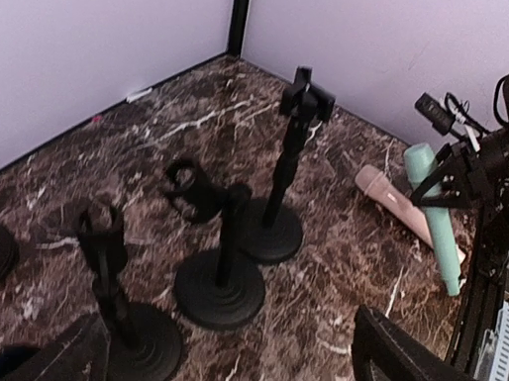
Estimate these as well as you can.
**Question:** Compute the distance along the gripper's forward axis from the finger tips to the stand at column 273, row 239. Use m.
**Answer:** Around 0.295 m

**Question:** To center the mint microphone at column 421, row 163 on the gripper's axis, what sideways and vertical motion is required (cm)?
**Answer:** Right by 24.3 cm / down by 7.7 cm

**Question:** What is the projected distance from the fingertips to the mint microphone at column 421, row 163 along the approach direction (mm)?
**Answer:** Around 275 mm

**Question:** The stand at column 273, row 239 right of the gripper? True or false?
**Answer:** True

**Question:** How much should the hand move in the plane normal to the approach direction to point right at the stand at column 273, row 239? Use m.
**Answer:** Right by 0.064 m / down by 0.199 m

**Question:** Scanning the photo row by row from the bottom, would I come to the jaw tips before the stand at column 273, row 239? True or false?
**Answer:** True

